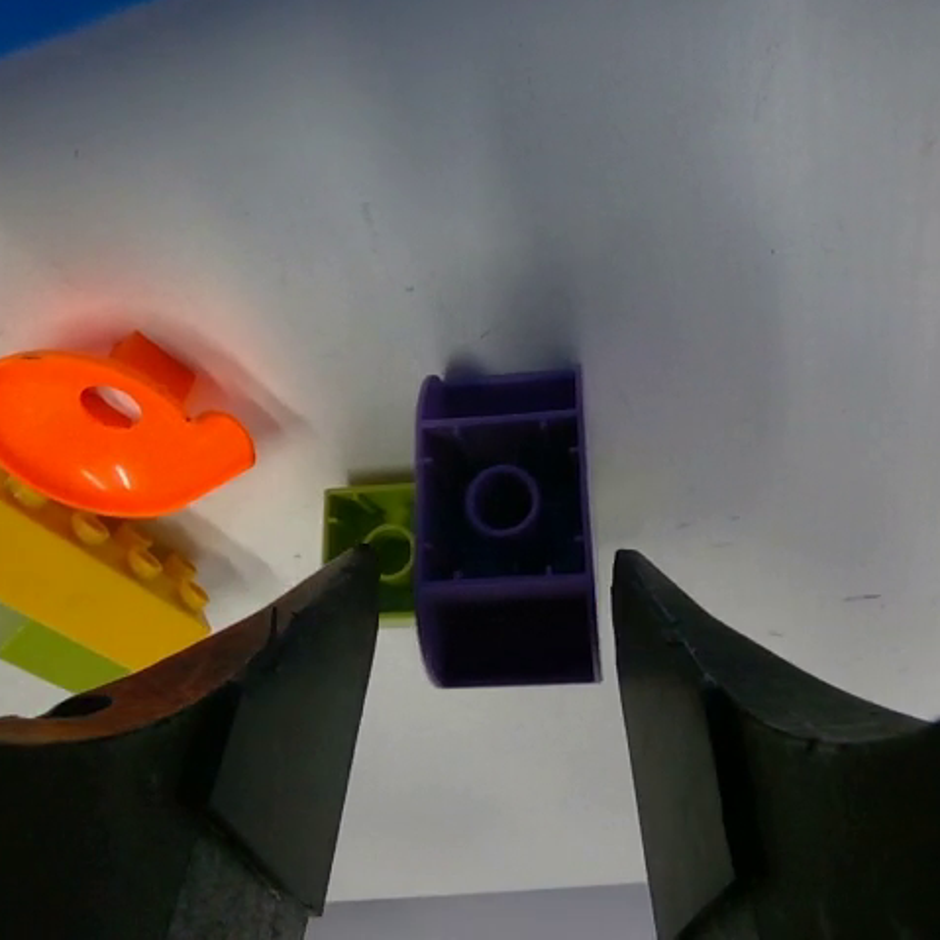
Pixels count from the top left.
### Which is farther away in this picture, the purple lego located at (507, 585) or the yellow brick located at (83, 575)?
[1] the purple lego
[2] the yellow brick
[2] the yellow brick

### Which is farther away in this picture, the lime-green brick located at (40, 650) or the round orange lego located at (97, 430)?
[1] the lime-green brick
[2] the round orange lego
[1] the lime-green brick

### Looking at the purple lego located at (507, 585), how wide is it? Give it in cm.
3.2 cm

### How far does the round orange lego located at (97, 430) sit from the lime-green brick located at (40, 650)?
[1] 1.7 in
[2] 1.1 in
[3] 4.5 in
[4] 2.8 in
[4] 2.8 in

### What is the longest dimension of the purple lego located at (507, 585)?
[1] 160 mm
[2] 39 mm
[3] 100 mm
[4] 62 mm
[4] 62 mm

